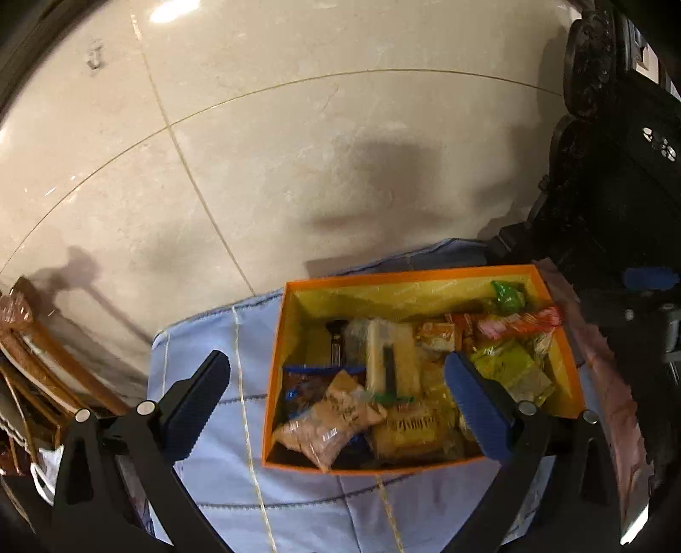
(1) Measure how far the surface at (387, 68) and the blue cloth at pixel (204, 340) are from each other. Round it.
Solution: 47 centimeters
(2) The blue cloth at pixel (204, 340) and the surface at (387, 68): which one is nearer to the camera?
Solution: The surface at (387, 68).
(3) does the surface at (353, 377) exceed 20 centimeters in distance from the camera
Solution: Yep
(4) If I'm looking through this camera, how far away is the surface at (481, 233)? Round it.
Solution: Approximately 40 centimeters.
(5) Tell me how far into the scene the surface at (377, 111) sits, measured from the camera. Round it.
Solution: Looks like 24 centimeters.
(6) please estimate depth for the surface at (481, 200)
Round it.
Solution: The depth is 35 centimeters.
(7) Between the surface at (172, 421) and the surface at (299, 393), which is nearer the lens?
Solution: The surface at (172, 421) is nearer.
